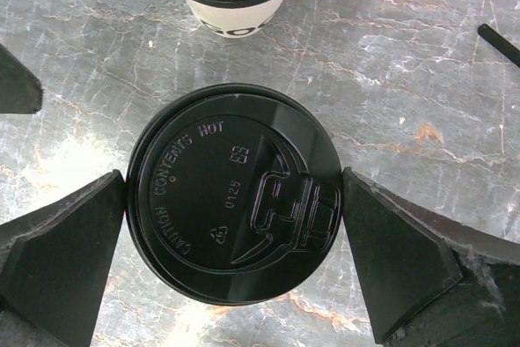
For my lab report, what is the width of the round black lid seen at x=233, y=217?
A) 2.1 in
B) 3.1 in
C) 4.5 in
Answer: B
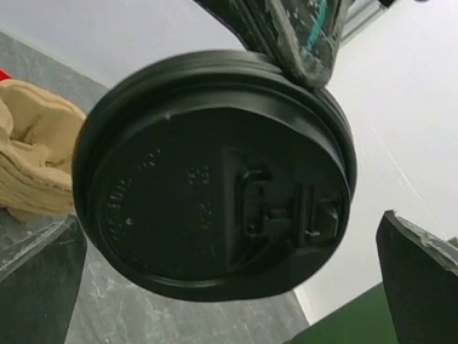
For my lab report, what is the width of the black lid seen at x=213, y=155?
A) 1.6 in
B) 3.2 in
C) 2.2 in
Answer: B
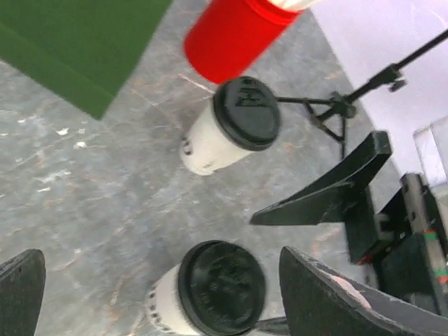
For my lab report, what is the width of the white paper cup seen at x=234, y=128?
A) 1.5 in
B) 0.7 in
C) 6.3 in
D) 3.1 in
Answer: D
